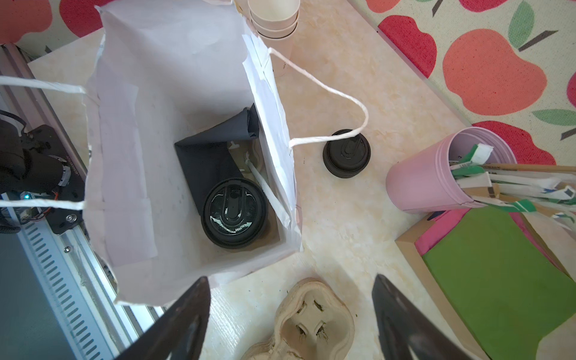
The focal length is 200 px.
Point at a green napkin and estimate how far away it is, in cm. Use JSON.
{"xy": [511, 295], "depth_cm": 34.6}
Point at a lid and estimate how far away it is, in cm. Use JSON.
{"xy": [346, 153], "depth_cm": 38.8}
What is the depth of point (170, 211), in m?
0.220
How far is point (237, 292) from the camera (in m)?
0.357
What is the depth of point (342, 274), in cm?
37.6
